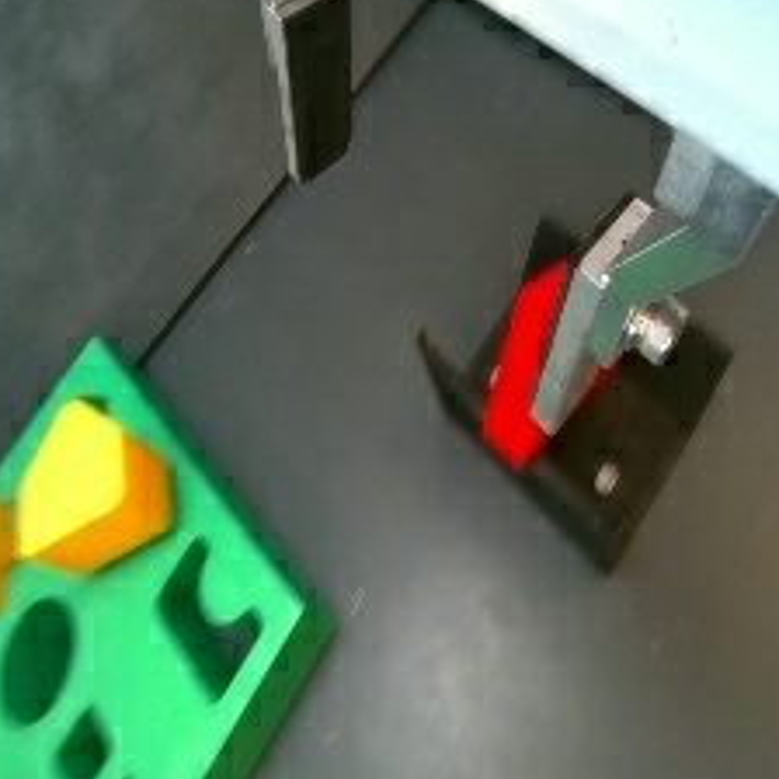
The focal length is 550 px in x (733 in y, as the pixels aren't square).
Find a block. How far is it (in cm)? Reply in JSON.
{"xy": [92, 492], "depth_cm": 27.9}
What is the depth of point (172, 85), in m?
0.413
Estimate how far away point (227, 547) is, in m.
0.303
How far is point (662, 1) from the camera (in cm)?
6.7
